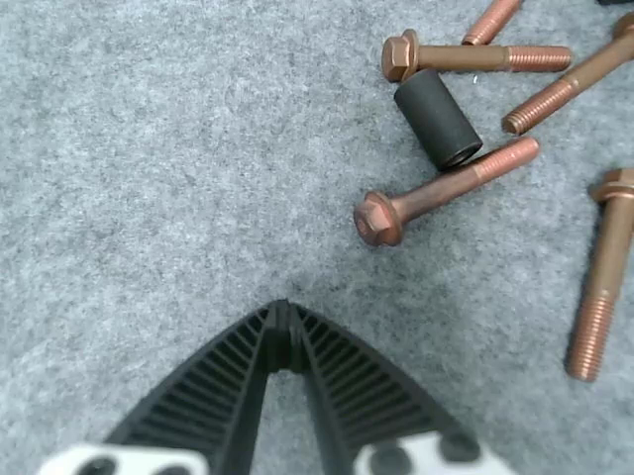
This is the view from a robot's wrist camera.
Query: How far off is pixel (403, 141) from whoever took this picture?
Result: 17.3cm
Query: If I'm looking through this camera, how far away is the sleeve located at (439, 116)?
Result: 15.9cm
Query: Tell me how far it is between pixel (561, 98) and the bolt located at (447, 184).
Result: 5.9cm
Query: Depth to pixel (108, 280), please.
Result: 15.5cm
Query: Depth to the bolt located at (447, 184), please.
Result: 15.8cm
Query: Please tell me the depth of pixel (133, 248) as seen from the camera.
Result: 15.9cm
Query: which one is more distant pixel (88, 416) or pixel (561, 98)
Result: pixel (561, 98)
